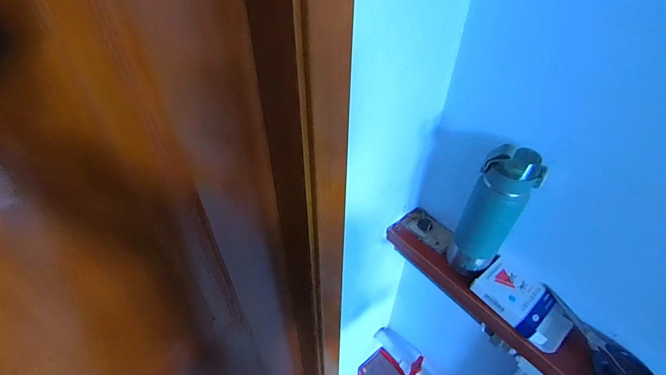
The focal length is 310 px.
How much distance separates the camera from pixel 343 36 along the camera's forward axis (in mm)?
330

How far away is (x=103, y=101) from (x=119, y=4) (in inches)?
3.75

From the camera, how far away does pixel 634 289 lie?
0.450 m

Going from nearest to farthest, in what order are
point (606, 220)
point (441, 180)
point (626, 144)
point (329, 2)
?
point (329, 2)
point (626, 144)
point (606, 220)
point (441, 180)

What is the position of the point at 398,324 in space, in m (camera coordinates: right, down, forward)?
(0.227, 0.473, 1.091)

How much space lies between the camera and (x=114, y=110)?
33.8cm

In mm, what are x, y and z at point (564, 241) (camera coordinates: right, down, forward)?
(369, 85, 502)

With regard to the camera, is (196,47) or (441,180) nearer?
(196,47)

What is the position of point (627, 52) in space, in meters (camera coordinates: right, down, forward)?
(0.283, -0.130, 0.302)

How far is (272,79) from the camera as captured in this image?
0.422 metres

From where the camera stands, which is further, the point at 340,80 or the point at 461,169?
the point at 461,169

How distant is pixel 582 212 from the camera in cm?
45.0

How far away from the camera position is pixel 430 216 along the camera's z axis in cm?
71.5

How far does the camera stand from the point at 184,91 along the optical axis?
381mm

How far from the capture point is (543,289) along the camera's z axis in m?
0.564

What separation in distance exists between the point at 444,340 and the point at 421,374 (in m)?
0.144

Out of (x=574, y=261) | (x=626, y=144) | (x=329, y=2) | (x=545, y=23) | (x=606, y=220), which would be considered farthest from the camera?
(x=574, y=261)

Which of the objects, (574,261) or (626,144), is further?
(574,261)

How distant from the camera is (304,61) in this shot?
0.332 meters

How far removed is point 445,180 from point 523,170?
193 mm

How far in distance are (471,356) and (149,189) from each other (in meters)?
0.997

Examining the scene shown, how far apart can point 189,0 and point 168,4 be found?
0.070ft

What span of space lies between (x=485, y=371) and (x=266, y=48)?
1044 millimetres
